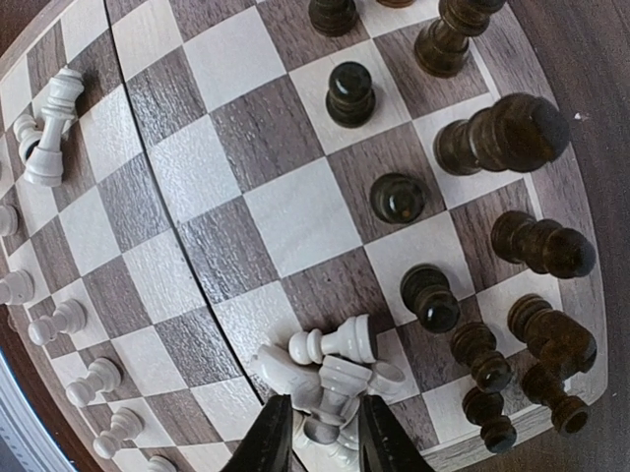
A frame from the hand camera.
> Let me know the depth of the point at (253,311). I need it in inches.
4.4
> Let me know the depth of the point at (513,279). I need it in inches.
4.0
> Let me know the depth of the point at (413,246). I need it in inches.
4.1
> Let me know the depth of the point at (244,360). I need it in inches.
4.6
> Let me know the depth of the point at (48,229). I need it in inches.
4.7
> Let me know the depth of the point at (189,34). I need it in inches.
3.9
